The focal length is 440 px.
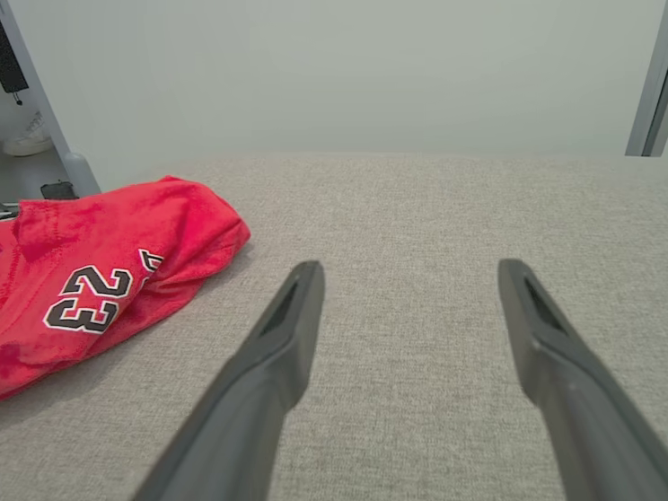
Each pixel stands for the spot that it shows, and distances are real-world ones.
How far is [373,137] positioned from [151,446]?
0.61m

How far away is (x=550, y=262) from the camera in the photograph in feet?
0.84

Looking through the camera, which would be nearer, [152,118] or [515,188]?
[515,188]

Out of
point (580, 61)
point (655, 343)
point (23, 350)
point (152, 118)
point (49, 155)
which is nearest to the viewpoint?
point (655, 343)

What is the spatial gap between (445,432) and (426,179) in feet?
0.81

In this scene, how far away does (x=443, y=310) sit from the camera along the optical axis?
238 millimetres

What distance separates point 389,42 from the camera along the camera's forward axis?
2.112 feet

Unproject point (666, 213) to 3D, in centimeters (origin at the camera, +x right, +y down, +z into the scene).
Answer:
(24.3, -2.7, 28.4)

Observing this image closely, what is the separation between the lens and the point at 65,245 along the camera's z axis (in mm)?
275

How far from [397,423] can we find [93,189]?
0.90 metres

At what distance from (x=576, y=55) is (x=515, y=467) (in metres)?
0.63

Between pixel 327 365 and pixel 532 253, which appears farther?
pixel 532 253

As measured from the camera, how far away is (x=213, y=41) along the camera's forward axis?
2.320 ft

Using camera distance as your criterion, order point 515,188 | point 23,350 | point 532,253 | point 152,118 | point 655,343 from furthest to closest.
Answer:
1. point 152,118
2. point 515,188
3. point 532,253
4. point 23,350
5. point 655,343

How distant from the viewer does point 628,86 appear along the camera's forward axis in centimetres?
59.2

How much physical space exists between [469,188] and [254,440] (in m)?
0.32

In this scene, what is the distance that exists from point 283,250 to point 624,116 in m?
0.61

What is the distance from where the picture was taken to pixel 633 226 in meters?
0.28

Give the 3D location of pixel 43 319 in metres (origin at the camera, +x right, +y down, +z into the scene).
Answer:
(-0.132, 0.032, 0.230)

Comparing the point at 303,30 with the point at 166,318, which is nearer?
the point at 166,318

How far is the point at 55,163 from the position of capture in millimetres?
1560

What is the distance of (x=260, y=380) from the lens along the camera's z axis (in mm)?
76

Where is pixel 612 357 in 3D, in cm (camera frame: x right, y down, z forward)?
(13.5, 5.3, 19.5)
